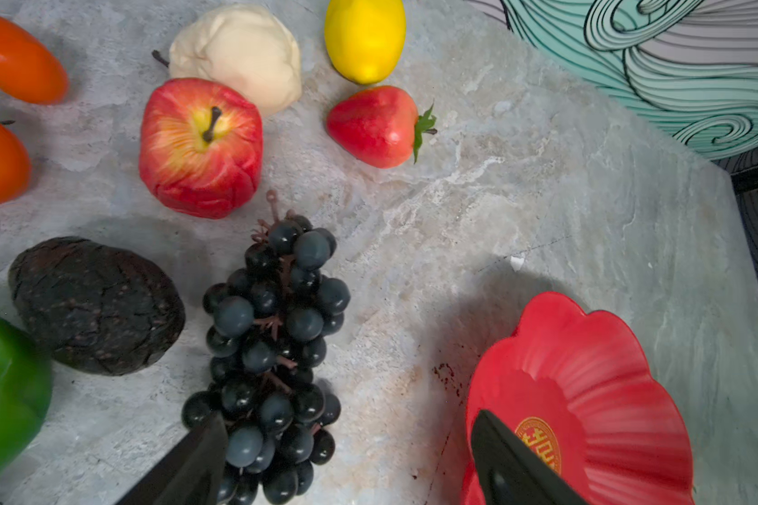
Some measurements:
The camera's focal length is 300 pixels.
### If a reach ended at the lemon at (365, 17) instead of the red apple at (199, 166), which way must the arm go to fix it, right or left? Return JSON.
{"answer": "left"}

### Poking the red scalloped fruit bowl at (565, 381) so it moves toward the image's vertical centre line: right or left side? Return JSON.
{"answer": "right"}

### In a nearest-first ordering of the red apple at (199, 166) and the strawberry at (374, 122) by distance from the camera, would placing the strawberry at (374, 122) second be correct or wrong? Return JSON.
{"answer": "correct"}

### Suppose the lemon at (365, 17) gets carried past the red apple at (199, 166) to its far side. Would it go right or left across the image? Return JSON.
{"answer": "left"}

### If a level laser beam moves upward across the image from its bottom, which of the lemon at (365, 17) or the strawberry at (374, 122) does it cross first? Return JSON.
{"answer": "the strawberry"}

